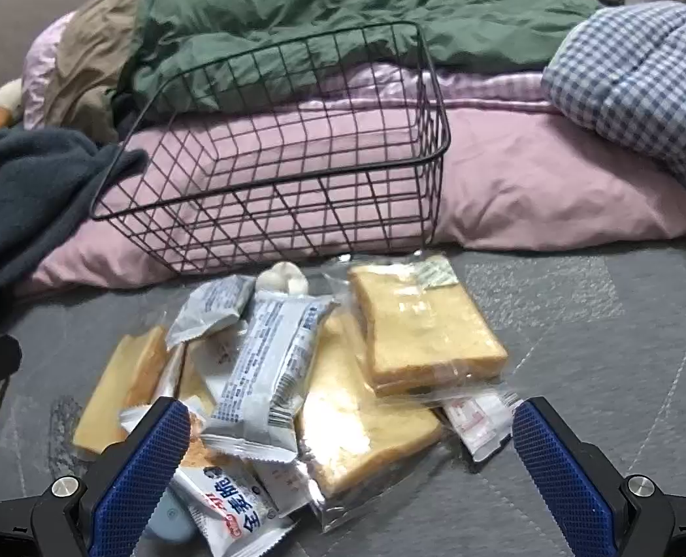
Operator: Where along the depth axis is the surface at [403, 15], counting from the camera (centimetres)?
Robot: 67.2 centimetres
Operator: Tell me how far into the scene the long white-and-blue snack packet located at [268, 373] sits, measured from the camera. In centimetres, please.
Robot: 21.0 centimetres
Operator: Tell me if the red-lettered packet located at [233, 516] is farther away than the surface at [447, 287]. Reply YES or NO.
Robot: NO
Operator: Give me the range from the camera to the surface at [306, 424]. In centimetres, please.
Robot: 21.6 centimetres
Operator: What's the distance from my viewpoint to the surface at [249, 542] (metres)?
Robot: 0.183 metres
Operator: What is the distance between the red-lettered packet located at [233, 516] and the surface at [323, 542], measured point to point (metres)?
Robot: 0.060 metres
